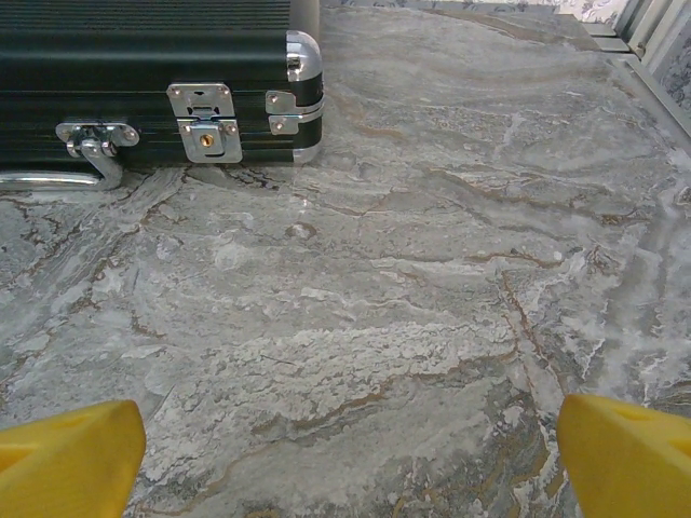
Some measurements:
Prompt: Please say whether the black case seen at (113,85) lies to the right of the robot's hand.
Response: nope

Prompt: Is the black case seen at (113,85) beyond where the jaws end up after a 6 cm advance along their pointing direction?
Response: yep

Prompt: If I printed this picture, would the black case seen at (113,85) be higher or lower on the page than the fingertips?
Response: higher

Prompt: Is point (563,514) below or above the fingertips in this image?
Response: below

